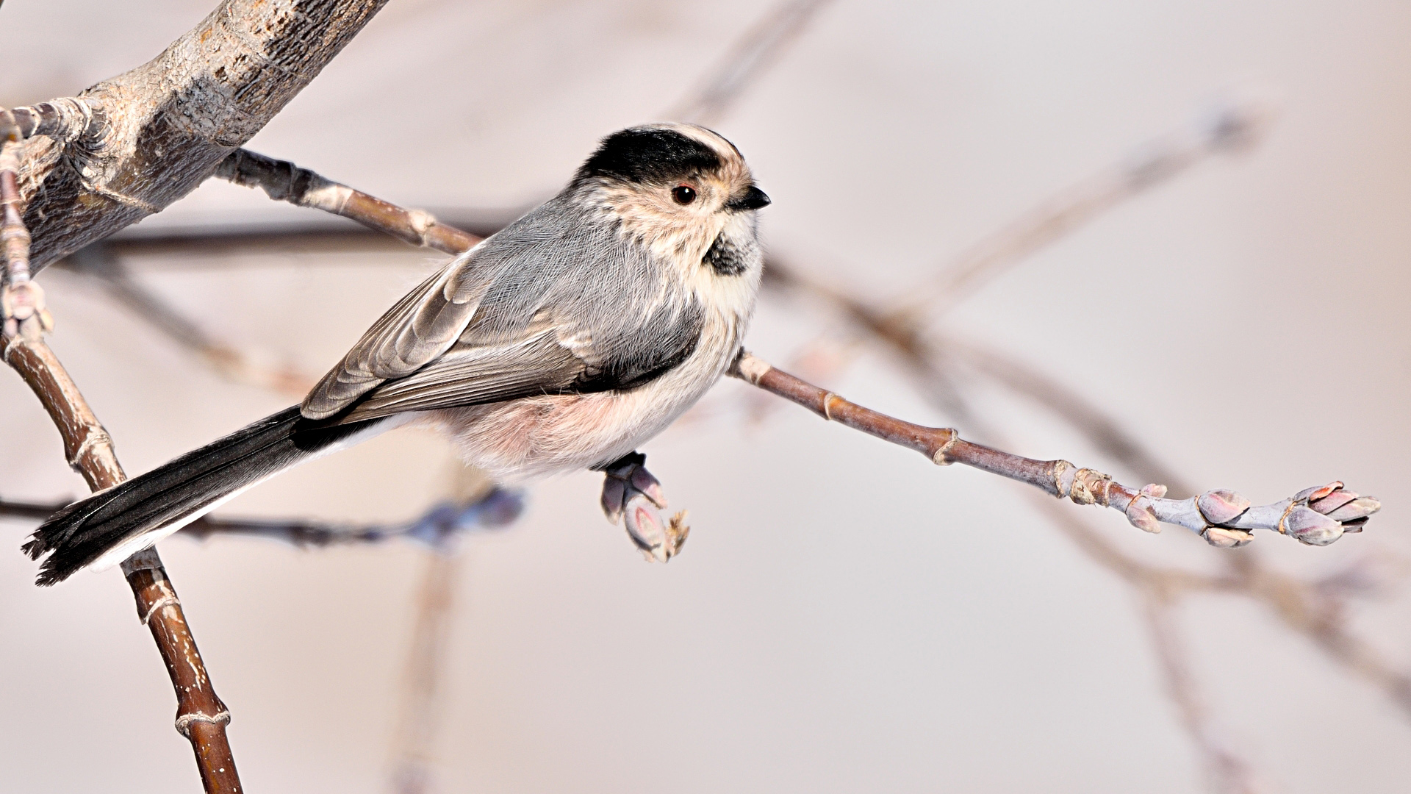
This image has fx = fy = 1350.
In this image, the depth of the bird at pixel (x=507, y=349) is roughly 21.9 cm.
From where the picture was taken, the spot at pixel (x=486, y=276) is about 22.3 cm away.
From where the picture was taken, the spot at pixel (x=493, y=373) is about 21.9 cm away.
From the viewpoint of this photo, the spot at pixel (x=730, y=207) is 23.6 cm away.
